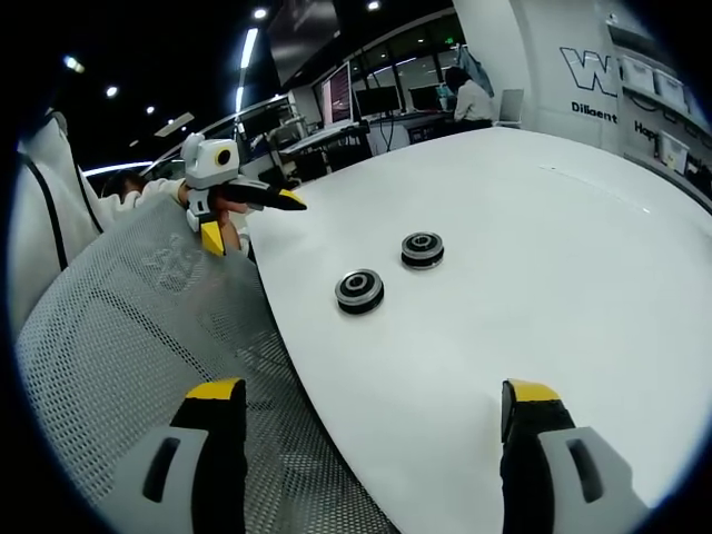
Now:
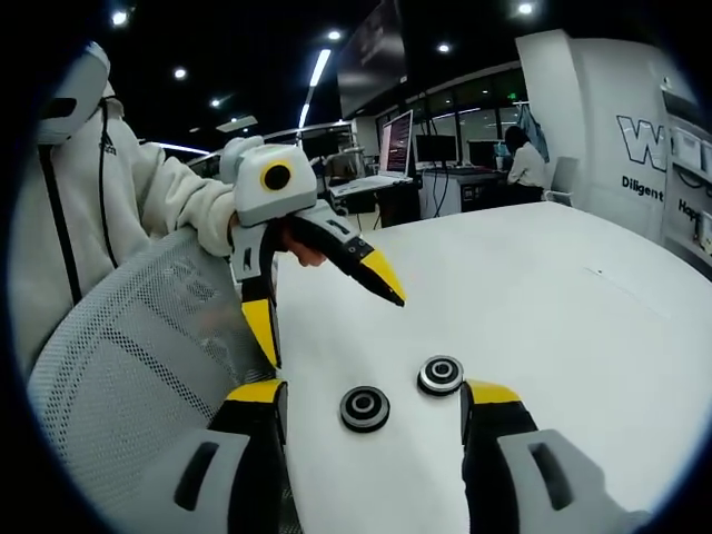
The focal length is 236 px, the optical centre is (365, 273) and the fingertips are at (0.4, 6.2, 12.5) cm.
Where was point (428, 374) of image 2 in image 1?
[409, 246]
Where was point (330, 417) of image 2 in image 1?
[327, 310]
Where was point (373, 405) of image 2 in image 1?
[366, 281]
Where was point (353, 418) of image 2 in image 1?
[349, 297]
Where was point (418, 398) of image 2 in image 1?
[405, 272]
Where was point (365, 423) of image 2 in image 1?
[362, 300]
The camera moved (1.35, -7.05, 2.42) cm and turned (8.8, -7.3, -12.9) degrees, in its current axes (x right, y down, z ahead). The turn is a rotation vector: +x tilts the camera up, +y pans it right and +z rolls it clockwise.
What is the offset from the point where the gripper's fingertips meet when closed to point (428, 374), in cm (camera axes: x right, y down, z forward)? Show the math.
Same point in image 1: (409, 246)
Lens distortion: too large to triangulate
Estimated depth ≈ 19.7 cm
Right of the camera ≈ 5.8 cm
Down from the camera ≈ 9.3 cm
From the fingertips = (right, down, depth) − fingertips = (5.8, 9.3, 19.7) − (0.4, 6.2, 12.5) = (5.4, 3.1, 7.2) cm
Would closing now pinch that exact spot? no
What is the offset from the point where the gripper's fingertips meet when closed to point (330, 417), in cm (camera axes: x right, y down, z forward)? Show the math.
Same point in image 1: (327, 310)
Lens distortion: too large to triangulate
Estimated depth ≈ 18.7 cm
Right of the camera ≈ -3.1 cm
Down from the camera ≈ 13.3 cm
From the fingertips = (right, down, depth) − fingertips = (-3.1, 13.3, 18.7) − (0.4, 6.2, 12.5) = (-3.5, 7.1, 6.2) cm
Would closing now pinch that exact spot? no
